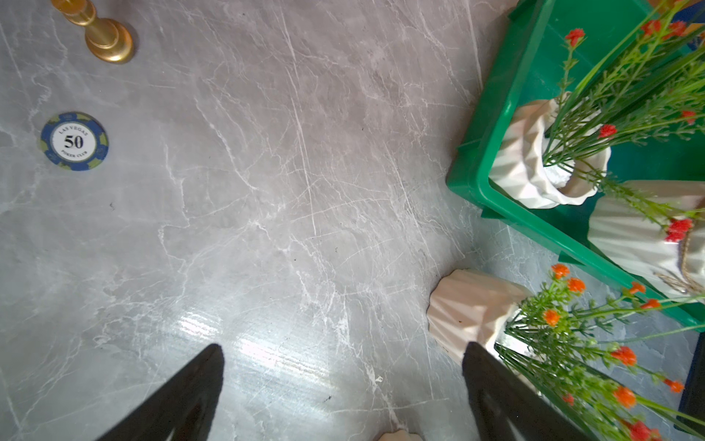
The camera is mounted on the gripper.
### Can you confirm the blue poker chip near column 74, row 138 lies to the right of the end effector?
no

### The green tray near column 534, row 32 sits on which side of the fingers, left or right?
right

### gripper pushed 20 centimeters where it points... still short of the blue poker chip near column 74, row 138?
no

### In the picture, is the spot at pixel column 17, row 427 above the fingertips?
no

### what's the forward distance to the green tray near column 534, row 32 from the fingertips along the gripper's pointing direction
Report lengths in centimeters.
20

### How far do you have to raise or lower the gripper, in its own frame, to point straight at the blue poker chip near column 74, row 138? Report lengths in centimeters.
up by 5

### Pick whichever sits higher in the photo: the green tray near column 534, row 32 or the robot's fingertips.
the green tray near column 534, row 32

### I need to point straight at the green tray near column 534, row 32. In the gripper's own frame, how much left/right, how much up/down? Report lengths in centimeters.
right by 16 and up by 12

